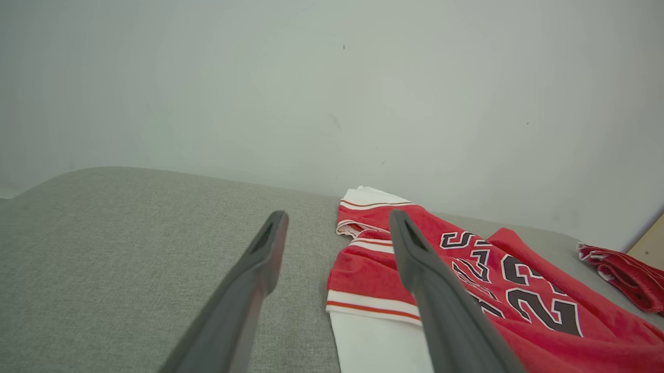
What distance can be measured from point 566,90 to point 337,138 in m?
0.665

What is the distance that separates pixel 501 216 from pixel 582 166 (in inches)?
12.16

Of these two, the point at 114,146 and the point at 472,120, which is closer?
the point at 114,146

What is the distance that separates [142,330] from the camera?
0.572 ft

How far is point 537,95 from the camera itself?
68.6cm

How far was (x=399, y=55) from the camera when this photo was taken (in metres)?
0.597

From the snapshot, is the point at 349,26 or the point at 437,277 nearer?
the point at 437,277

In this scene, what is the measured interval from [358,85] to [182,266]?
53.2cm

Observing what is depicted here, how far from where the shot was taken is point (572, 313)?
0.871 ft

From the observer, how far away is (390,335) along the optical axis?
20.1 cm

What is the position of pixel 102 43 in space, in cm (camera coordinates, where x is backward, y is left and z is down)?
(-50.5, 47.0, -28.4)

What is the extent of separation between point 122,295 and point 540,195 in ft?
3.604

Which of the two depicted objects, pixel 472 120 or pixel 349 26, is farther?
pixel 472 120

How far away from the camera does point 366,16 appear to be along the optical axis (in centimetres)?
55.2

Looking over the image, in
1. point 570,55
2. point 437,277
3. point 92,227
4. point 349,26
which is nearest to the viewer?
point 437,277

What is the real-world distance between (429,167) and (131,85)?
77.0 centimetres

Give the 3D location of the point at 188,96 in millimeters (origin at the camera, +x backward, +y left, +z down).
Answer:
(-575, 320, -190)

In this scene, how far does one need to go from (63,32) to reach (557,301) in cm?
93.1

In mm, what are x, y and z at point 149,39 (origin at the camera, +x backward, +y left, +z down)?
(-515, 373, -292)

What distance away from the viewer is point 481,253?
0.319m

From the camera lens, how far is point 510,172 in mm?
789

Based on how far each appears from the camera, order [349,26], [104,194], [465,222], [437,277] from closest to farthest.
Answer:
[437,277] → [104,194] → [465,222] → [349,26]

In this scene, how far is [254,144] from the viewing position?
0.645 meters
